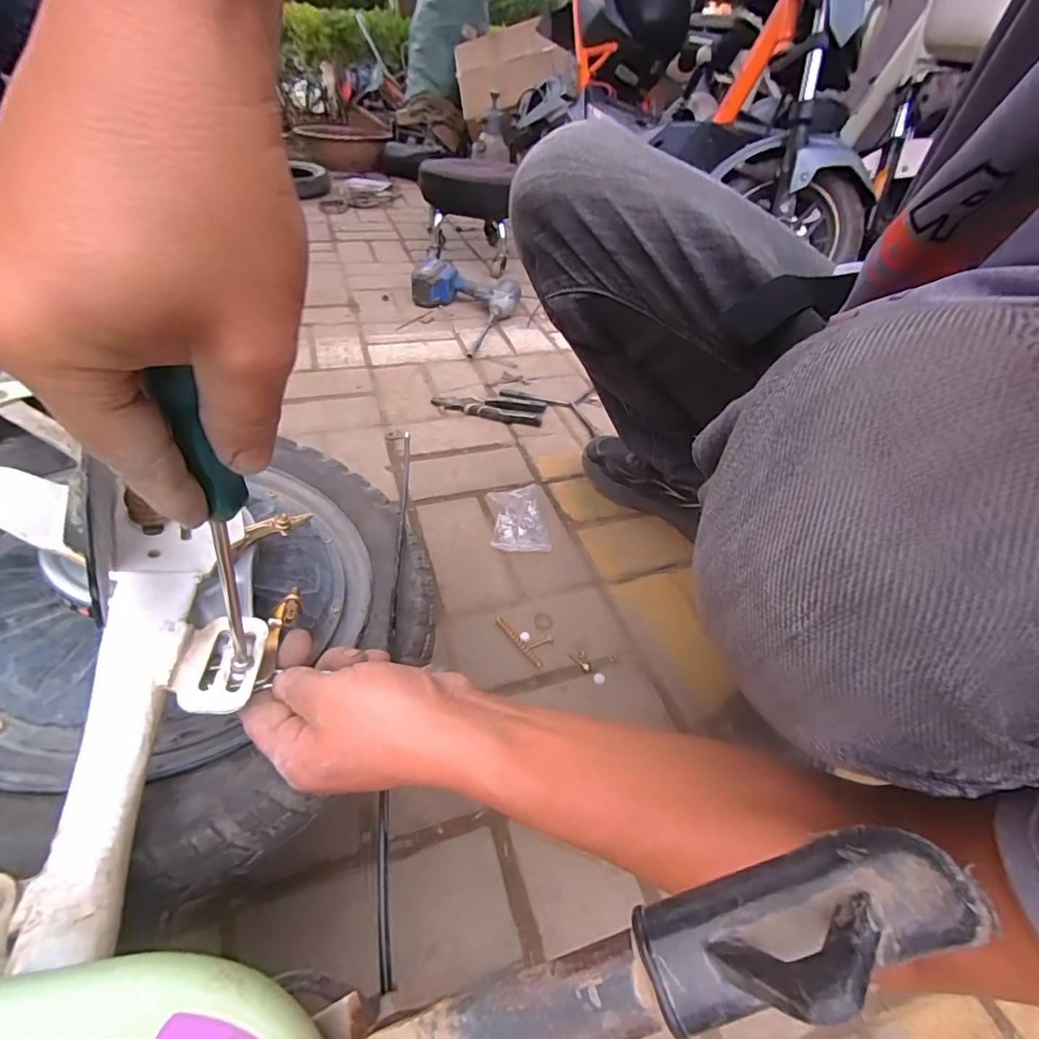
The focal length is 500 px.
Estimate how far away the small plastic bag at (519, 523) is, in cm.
67.7
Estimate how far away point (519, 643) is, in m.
0.540
